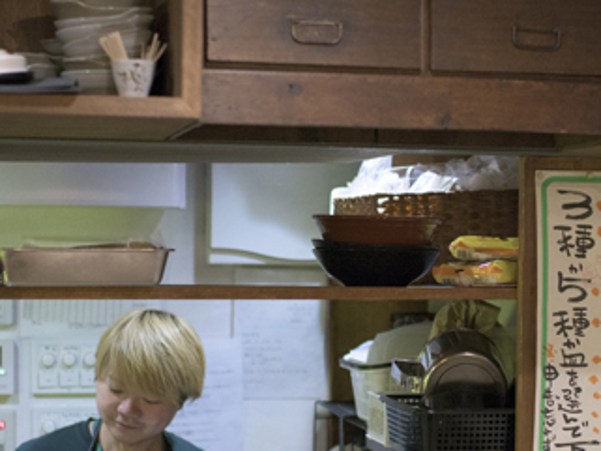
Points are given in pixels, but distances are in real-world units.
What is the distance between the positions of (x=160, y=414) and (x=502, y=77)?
1.34 meters

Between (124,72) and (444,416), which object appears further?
(444,416)

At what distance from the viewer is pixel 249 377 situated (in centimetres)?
417

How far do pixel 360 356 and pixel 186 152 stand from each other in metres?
0.76

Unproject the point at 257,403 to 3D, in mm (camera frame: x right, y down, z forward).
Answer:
(-150, 627, 4166)

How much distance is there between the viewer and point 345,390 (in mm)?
4208

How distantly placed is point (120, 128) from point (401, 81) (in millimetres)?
488

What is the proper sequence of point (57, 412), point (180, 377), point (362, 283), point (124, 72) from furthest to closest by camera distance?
point (57, 412) → point (180, 377) → point (362, 283) → point (124, 72)

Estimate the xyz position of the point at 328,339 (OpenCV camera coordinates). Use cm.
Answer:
(10, 41, 419)

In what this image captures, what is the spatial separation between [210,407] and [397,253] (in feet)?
6.55

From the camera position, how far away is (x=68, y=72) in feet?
6.69

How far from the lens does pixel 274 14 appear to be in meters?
2.01

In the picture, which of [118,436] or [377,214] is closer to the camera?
[377,214]

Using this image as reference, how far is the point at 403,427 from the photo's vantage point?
8.33ft

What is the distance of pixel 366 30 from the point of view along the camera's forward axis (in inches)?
80.3

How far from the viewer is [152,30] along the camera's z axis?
7.20 ft

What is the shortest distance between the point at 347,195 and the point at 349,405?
140 centimetres

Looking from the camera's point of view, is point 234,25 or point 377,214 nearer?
point 234,25

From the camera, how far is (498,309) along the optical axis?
9.19 feet

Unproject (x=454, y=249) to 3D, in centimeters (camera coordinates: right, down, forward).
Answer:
(33, 5, 249)

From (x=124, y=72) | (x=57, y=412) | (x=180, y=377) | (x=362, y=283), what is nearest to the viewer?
(x=124, y=72)

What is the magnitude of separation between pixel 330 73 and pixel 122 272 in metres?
0.52

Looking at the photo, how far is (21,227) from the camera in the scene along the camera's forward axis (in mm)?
3198
